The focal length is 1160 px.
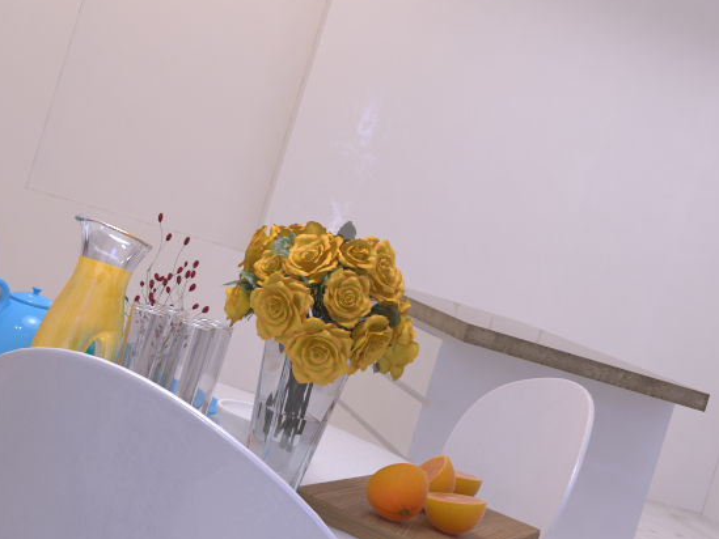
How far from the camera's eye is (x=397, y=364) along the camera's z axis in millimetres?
1430

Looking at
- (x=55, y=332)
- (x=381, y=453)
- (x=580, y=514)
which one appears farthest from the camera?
(x=580, y=514)

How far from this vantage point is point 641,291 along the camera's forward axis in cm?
670

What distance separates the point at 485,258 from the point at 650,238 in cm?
98

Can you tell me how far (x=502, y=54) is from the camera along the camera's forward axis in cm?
633

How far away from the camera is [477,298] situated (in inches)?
254

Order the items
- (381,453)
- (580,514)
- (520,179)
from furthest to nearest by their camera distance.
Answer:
(520,179) → (580,514) → (381,453)

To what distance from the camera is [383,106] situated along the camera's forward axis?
619cm

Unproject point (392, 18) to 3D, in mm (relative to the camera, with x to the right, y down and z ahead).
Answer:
(174, -1334, 6152)

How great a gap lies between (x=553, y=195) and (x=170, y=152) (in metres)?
2.11

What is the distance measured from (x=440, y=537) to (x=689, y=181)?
5640 millimetres

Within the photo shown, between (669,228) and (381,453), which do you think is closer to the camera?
(381,453)

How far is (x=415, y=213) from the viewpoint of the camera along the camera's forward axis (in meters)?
6.30

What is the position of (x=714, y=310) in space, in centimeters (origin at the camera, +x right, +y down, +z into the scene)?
(201, 23, 683)

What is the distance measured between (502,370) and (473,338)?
0.70 ft

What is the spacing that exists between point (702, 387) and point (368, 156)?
2.38 meters

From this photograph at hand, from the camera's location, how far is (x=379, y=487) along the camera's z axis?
138 centimetres

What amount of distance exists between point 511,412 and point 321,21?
4491 millimetres

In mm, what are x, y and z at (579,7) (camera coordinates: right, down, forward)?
(1201, -1440, 6416)

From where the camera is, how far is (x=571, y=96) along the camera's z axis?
646 centimetres

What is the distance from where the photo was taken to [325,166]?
242 inches

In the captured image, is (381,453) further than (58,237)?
No

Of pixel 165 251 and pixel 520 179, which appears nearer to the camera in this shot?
pixel 165 251
